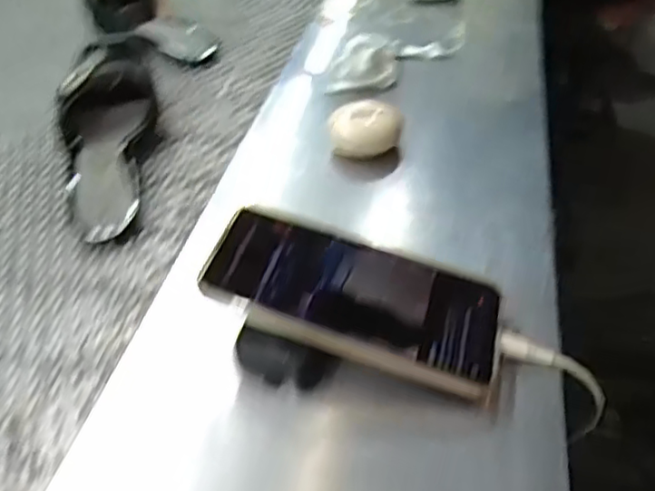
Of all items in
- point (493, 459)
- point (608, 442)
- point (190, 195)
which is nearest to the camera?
point (493, 459)

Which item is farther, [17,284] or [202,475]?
[17,284]

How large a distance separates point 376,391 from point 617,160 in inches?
73.79

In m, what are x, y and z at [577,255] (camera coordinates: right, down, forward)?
(0.775, 0.030, 1.979)

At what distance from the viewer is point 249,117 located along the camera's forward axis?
1.972 feet

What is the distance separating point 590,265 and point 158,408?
6.066 ft

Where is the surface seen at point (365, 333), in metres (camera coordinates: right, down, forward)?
(0.020, 0.047, 0.338)

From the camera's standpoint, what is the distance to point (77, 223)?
488 mm

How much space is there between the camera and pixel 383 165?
505mm

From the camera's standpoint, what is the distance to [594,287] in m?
1.959

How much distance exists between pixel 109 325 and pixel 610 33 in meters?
1.036

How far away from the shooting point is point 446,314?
0.352 m

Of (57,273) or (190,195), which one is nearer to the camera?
(57,273)

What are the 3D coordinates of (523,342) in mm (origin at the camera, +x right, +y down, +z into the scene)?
(109, 54, 353)

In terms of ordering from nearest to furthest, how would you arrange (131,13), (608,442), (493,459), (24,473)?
1. (493,459)
2. (24,473)
3. (131,13)
4. (608,442)

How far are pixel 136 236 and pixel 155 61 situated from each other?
0.242 metres

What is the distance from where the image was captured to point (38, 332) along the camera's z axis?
42.0 cm

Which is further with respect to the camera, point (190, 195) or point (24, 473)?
point (190, 195)

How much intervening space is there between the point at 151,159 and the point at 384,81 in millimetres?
218

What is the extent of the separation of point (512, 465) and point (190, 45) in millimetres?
550

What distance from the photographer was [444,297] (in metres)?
0.361

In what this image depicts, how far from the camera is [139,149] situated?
57.2cm

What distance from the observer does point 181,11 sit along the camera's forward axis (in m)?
0.782
